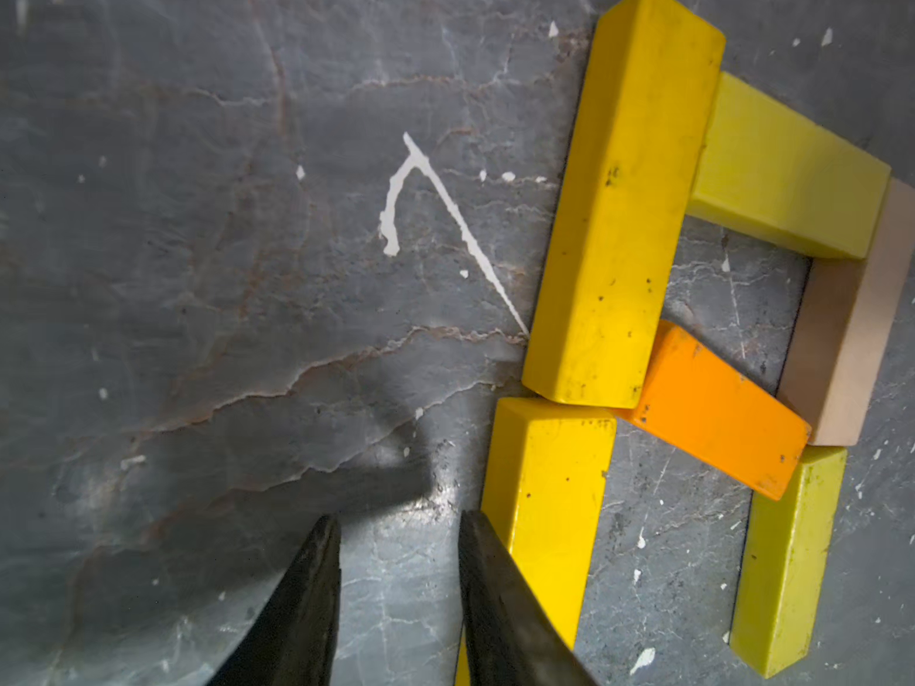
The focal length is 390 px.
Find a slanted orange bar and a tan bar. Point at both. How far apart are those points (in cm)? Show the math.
Slanted orange bar: pixel (722, 412), depth ~ 11.9 cm
Tan bar: pixel (857, 314), depth ~ 13.5 cm
Difference in the image plane ~ 6.6 cm
Depth difference = 13.5 - 11.9 = 1.6 cm
Total distance = sqrt(difference in the image plane**2 + depth difference**2) = sqrt(6.6**2 + 1.6**2) = 6.8 cm
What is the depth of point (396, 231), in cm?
9.0
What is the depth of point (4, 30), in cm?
6.3
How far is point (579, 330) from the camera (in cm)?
9.4
